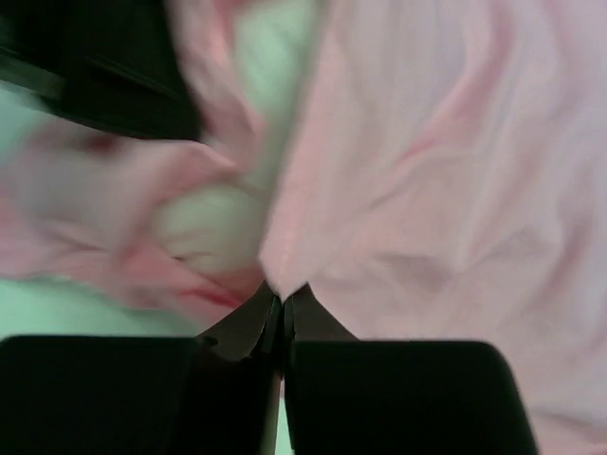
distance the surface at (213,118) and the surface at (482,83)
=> 14.8 cm
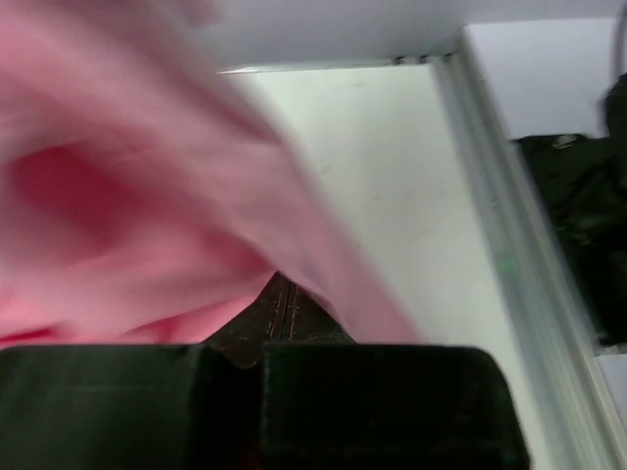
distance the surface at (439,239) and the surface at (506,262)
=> 5.6 cm
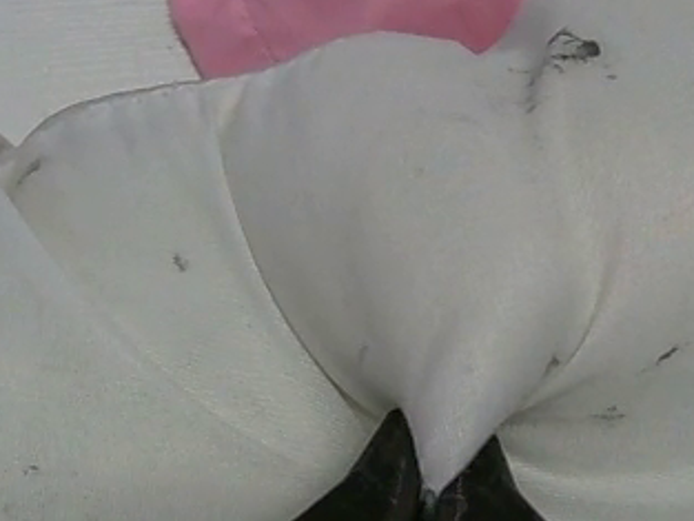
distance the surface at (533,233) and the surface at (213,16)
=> 28.3 cm
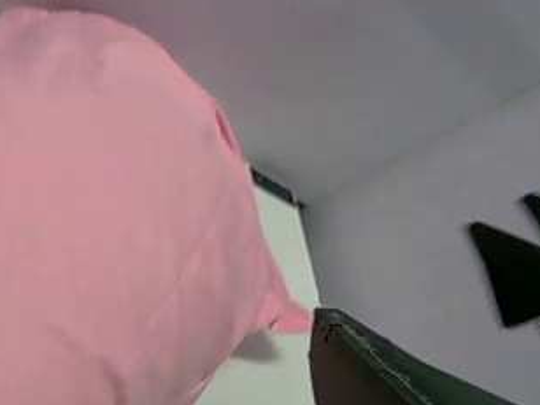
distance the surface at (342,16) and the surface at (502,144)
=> 32.1 cm
